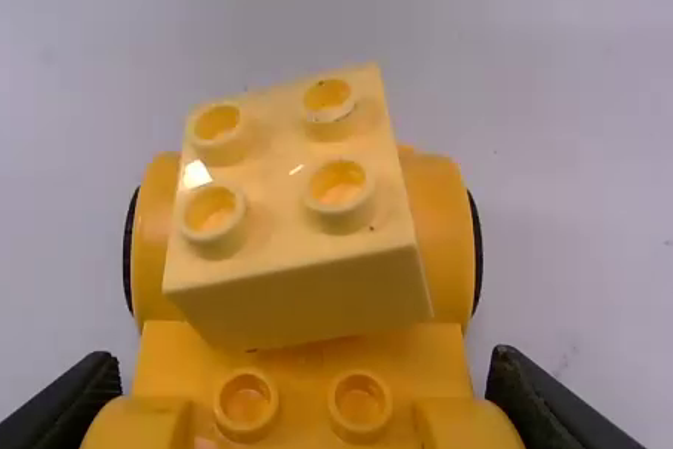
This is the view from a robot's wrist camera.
If the black wheel at pixel x=128, y=236 slid steadily leftward across the picture while the pale yellow block at pixel x=283, y=258 stayed put, would their side-to-side gap shrink at first?

No.

Would a gripper moving from the black wheel at pixel x=128, y=236 to the pale yellow block at pixel x=283, y=258 need to go leftward in the frame?

No.

